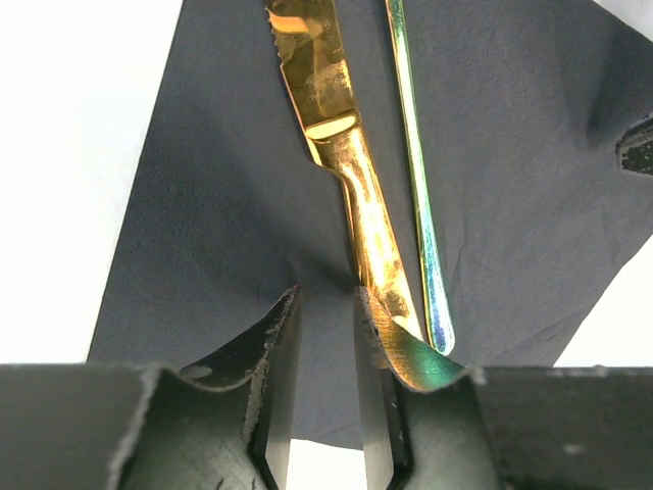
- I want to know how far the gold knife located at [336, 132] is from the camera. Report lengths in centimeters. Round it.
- 13 centimeters, roughly.
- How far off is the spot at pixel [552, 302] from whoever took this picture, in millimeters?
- Looks like 180 millimeters.
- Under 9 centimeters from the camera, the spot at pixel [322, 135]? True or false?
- False
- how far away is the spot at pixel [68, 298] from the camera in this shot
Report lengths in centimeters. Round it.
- The camera is 14 centimeters from the spot at pixel [68, 298].
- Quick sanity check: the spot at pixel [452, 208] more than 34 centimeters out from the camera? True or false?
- False
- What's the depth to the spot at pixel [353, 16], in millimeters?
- It's about 117 millimeters away.
